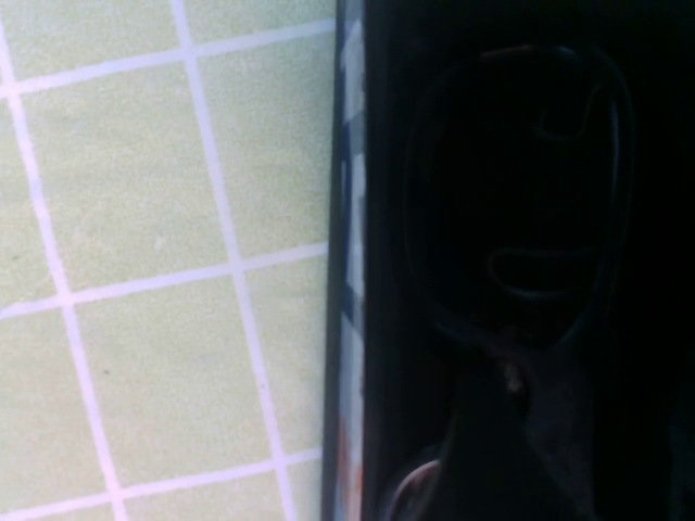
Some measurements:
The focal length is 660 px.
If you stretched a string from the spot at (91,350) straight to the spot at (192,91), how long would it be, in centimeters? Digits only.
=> 6.3
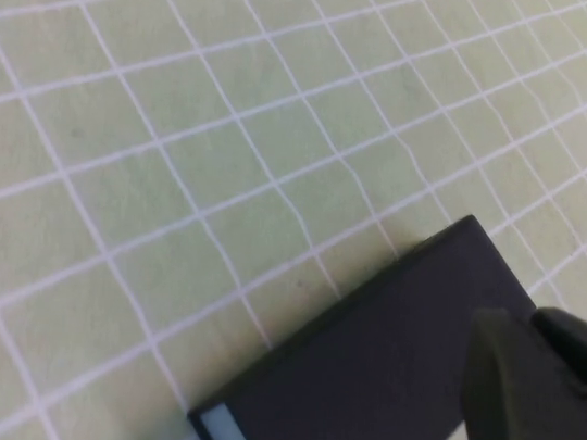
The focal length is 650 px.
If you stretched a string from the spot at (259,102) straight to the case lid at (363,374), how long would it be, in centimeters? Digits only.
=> 15.3
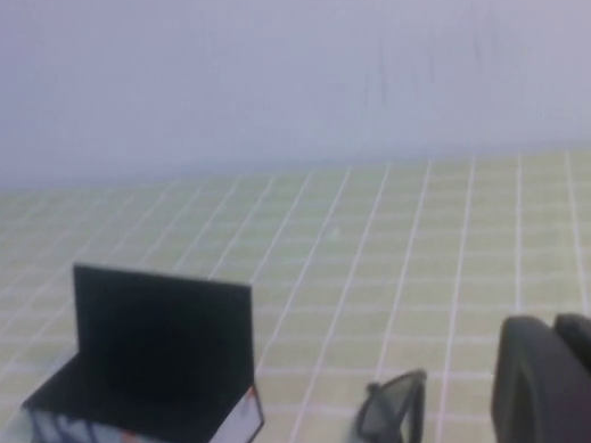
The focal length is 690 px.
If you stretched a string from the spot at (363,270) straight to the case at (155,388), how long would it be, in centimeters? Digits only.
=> 24.1
